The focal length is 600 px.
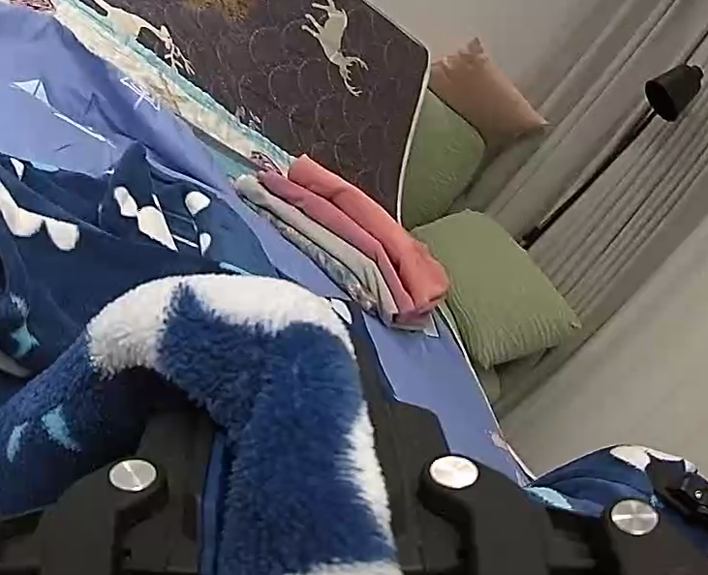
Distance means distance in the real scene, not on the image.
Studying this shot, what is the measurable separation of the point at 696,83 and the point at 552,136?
0.566 meters

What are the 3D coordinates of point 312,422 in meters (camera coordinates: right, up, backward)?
(-0.006, -0.020, -0.085)

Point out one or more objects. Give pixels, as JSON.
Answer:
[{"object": "navy fleece garment", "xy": [35, 259]}]

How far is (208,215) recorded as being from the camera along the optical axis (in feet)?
1.771

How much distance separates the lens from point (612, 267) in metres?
1.540

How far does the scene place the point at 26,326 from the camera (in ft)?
0.839

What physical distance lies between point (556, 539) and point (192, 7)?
4.471 feet

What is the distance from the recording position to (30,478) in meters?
0.109

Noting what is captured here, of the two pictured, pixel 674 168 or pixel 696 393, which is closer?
pixel 696 393

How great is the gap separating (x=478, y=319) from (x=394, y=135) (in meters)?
0.562

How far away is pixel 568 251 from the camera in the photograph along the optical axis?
1.664 metres

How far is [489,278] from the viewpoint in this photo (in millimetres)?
1549

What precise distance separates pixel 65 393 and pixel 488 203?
193.9 cm

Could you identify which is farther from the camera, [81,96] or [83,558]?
[81,96]

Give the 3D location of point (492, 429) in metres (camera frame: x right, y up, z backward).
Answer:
(0.225, -0.232, -0.930)

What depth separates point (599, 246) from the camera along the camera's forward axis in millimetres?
1589

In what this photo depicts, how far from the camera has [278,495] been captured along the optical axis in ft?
0.251

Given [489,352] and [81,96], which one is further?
[489,352]
